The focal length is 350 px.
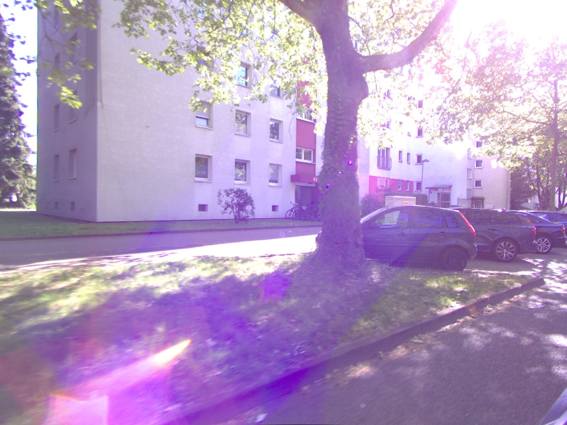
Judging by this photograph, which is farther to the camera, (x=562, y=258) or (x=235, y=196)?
(x=235, y=196)

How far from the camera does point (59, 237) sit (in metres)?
10.4

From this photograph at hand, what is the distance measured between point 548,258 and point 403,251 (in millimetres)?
5680

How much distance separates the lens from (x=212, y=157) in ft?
63.2

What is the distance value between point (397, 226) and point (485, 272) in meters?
2.07

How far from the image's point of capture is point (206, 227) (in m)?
14.0

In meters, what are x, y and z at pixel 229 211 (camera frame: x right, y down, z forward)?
(-3.03, -0.06, 20.08)

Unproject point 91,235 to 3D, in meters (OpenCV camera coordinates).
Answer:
(-5.76, 0.66, 10.93)

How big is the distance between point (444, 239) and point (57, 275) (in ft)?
24.8

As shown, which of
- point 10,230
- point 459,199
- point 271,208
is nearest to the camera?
point 10,230

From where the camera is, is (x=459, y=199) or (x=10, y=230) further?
(x=459, y=199)

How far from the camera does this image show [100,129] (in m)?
15.5

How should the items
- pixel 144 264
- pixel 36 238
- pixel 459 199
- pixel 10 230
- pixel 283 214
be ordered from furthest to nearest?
pixel 459 199 > pixel 283 214 > pixel 10 230 > pixel 36 238 > pixel 144 264

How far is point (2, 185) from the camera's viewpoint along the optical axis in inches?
1094

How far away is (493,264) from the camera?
885 centimetres

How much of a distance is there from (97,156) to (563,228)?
59.3 feet

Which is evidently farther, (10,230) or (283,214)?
(283,214)

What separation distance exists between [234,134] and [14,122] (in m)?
19.1

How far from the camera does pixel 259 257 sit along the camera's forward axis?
857 cm

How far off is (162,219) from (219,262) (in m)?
11.3

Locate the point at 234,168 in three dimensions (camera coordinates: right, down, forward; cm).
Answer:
(-277, -245, 2018)

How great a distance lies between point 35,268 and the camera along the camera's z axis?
652 cm

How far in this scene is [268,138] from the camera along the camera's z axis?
860 inches
